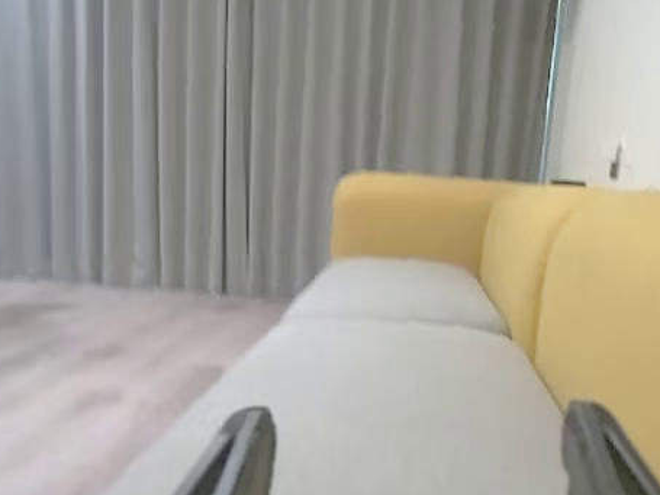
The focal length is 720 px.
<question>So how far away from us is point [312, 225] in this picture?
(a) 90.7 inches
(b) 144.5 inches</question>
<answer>(b)</answer>
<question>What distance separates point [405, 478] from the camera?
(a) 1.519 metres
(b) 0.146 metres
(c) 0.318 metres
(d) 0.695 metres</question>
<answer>(d)</answer>
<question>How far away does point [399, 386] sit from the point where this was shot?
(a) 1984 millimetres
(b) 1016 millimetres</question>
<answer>(b)</answer>
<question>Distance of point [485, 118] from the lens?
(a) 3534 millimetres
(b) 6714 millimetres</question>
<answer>(a)</answer>
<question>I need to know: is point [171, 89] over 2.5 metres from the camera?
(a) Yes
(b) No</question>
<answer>(a)</answer>
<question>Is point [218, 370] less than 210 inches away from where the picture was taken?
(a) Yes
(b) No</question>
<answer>(a)</answer>
